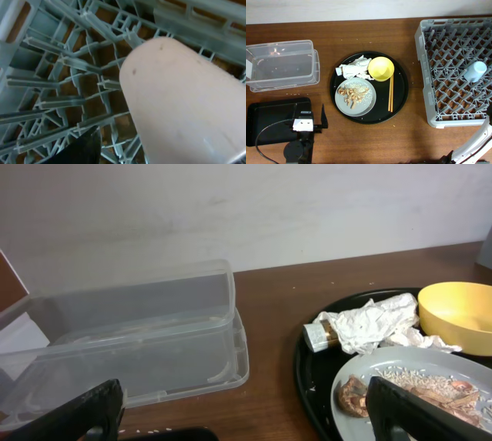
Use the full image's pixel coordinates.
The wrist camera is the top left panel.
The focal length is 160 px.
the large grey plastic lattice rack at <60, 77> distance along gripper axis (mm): 156
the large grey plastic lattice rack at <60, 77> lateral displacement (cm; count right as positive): -13
